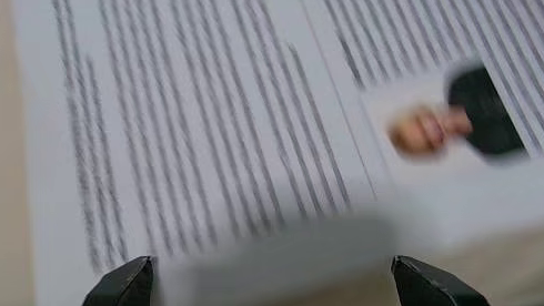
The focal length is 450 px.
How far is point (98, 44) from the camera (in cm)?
13.3
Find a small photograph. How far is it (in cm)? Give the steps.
Pixel: (443, 124)
Edge pixels: (379, 145), (504, 107)
Size in the image = sqrt((504 - 379)^2 + (145 - 107)^2) = 131 px
True size ≈ 3.7 cm
Distance from the camera = focal length * true size / size in the image = 450 * 3.7 / 131 = 12.7 cm
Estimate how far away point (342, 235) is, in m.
0.116
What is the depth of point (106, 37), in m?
0.133
